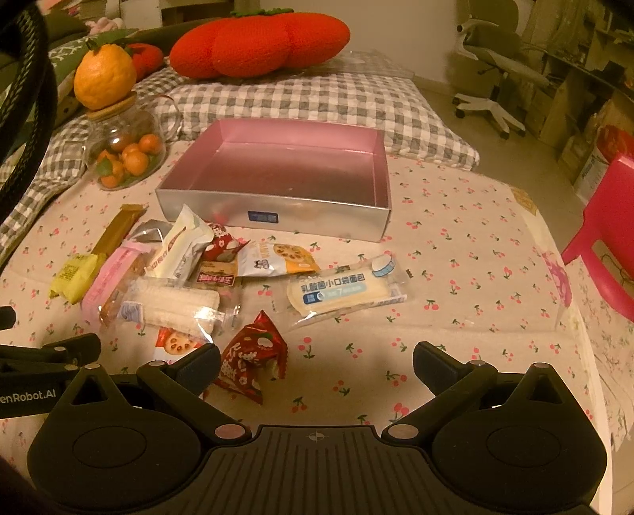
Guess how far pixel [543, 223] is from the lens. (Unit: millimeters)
366

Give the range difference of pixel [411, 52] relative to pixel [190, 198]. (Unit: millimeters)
1336

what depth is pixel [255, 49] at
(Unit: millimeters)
364

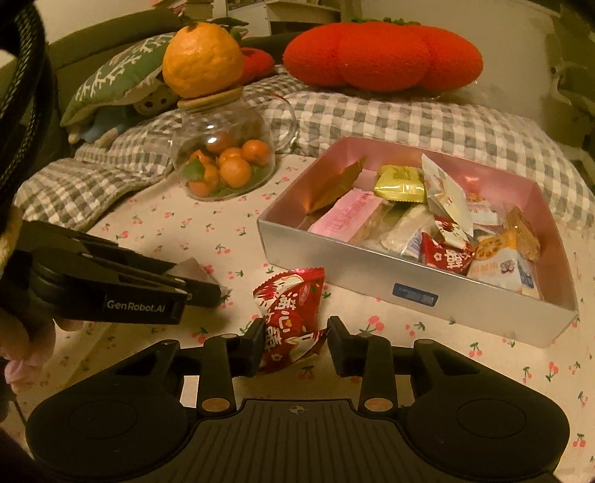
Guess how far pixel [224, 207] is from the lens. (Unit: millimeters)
312

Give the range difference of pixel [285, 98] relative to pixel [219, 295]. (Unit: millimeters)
201

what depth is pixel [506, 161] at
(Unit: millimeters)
264

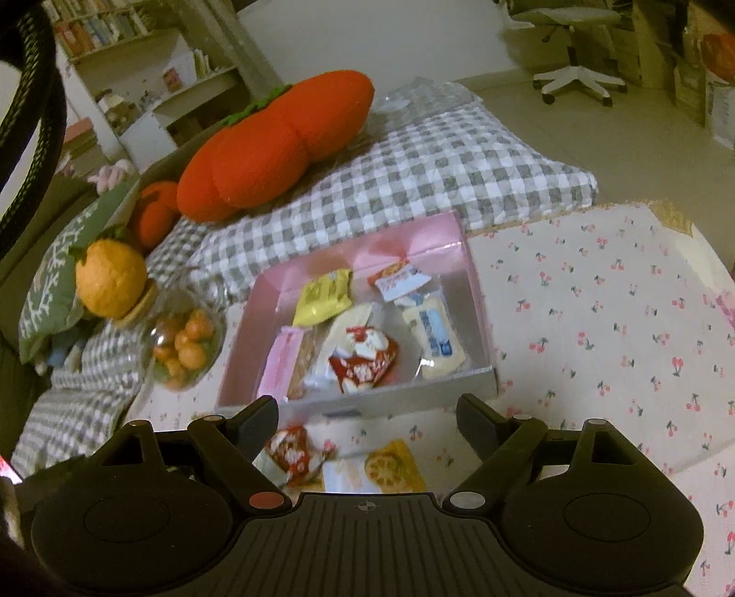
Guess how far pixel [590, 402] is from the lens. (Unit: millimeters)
211

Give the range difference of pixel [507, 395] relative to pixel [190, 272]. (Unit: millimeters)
-226

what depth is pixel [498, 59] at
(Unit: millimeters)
1522

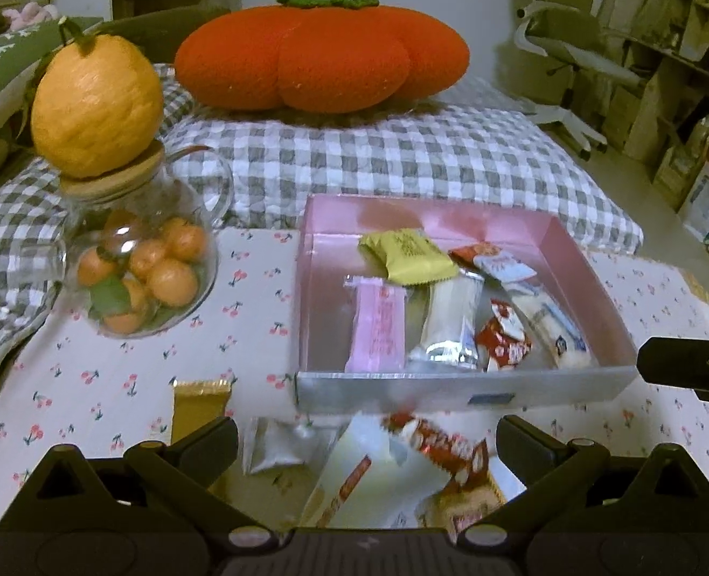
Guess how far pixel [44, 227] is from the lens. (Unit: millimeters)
282

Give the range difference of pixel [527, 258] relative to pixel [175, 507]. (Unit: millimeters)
326

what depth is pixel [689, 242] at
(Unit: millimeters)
1224

